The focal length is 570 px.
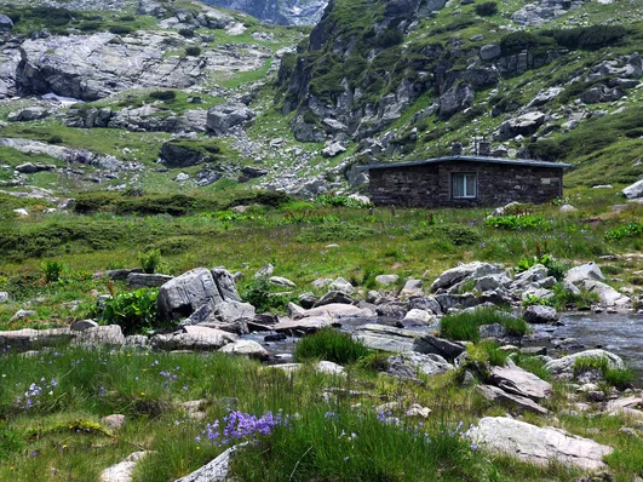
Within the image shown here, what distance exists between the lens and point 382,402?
5.80 meters

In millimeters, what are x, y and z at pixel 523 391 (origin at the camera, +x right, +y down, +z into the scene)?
(2336, 1741, 6580)

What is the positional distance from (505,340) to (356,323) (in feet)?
11.0

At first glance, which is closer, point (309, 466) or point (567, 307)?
point (309, 466)

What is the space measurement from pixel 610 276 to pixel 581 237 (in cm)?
423

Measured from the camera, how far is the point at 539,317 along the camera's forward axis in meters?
11.8

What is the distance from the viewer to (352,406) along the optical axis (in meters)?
5.17

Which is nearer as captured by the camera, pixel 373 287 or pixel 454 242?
pixel 373 287

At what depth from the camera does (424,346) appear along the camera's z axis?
8.83m

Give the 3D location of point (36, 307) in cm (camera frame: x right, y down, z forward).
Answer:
(-705, 163, 1420)

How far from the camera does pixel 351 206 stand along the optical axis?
1542 inches

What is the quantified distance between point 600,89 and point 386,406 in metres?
84.7

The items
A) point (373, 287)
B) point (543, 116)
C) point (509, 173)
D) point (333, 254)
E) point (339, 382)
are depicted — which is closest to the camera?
point (339, 382)

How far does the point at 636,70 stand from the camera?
7837cm

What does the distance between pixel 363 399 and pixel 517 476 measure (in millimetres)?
1805

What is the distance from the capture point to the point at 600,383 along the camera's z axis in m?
7.25

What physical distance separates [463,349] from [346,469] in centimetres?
540

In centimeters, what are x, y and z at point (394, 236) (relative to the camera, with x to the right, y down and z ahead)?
(287, -17, 2254)

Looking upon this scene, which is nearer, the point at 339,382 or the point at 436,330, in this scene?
the point at 339,382

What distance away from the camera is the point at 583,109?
76.9 m

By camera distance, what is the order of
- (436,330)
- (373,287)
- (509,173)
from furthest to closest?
1. (509,173)
2. (373,287)
3. (436,330)

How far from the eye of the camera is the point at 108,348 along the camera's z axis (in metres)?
7.98

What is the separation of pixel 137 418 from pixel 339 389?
6.52ft
